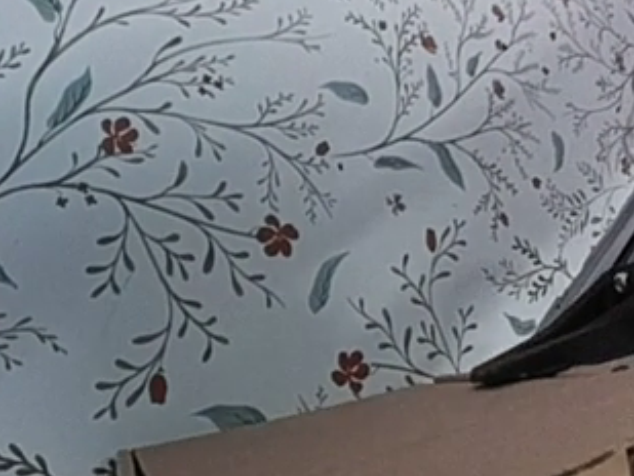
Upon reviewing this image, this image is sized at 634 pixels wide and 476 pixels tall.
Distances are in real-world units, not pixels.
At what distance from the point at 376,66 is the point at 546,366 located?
19.4 cm

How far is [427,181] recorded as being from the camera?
13.23 inches

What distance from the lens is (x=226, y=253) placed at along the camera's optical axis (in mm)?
261

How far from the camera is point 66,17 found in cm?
24.1

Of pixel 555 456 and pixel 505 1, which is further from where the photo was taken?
pixel 505 1

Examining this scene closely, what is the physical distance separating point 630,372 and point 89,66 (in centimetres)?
20.4

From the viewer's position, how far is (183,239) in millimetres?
251

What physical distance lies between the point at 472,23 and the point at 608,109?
0.482ft

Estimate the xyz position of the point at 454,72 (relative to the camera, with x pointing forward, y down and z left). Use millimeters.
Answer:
(369, -89, -76)

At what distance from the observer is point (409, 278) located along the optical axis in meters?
0.315

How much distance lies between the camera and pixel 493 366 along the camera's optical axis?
19.0 centimetres

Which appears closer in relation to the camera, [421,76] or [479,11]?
[421,76]

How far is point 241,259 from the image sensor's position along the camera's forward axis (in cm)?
26.4

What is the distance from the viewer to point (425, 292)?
0.319 m

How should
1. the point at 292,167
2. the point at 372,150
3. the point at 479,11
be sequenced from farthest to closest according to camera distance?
the point at 479,11, the point at 372,150, the point at 292,167

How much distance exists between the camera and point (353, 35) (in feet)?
1.078

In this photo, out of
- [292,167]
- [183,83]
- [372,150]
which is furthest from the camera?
[372,150]

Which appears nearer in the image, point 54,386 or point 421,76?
point 54,386

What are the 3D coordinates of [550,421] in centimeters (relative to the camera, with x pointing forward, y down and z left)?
(13.3, 3.6, -4.8)

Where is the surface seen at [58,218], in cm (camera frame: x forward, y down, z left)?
(22.4, -0.7, 8.7)

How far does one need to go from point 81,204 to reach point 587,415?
6.85 inches

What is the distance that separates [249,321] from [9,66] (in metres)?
0.128

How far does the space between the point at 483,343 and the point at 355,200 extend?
0.099 meters
